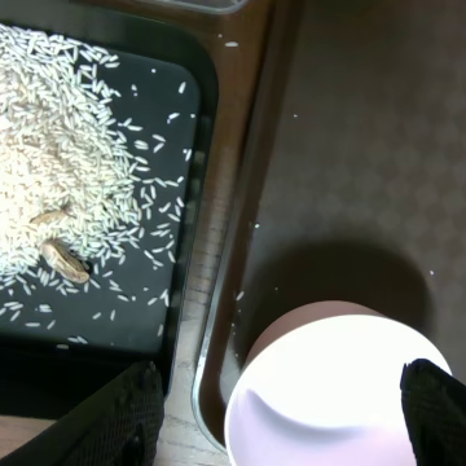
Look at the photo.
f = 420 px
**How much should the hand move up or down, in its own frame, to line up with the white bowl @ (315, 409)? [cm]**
down 13.9

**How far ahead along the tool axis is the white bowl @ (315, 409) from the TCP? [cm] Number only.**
11.4

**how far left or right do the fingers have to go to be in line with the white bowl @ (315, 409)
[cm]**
right 2.3

